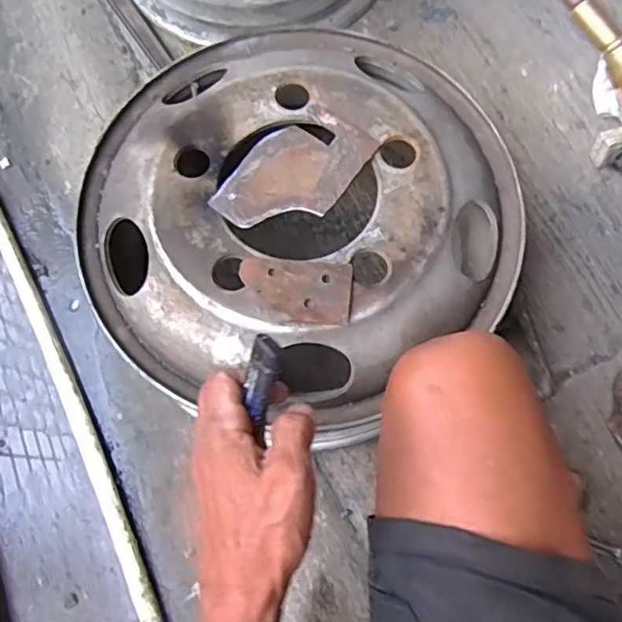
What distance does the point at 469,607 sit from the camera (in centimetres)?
37.3

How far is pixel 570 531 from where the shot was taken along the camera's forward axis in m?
0.411

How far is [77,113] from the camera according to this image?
32.79 inches

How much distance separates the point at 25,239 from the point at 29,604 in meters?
0.439

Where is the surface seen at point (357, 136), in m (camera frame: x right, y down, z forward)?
(0.044, -0.168, 0.576)

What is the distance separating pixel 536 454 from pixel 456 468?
57mm

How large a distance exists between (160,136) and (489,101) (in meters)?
0.485

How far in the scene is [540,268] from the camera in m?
0.764

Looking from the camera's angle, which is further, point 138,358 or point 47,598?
point 47,598

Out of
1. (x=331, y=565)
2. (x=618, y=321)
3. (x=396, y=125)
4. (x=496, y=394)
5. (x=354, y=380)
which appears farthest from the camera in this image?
(x=618, y=321)

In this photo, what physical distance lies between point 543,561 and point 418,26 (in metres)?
0.756

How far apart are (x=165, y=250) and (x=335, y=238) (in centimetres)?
29.3

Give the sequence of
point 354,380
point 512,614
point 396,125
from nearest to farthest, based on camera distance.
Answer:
point 512,614, point 354,380, point 396,125

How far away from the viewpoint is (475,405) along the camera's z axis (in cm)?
40.9

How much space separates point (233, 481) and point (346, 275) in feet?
0.791

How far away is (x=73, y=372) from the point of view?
736 mm

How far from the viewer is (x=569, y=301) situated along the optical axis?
0.754m

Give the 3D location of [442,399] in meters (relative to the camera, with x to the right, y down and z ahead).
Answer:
(0.090, 0.060, 0.418)

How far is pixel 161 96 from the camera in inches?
25.24

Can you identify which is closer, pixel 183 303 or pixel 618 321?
pixel 183 303

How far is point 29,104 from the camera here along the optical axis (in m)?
0.850

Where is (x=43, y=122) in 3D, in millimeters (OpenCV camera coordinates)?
(-375, -265, 836)
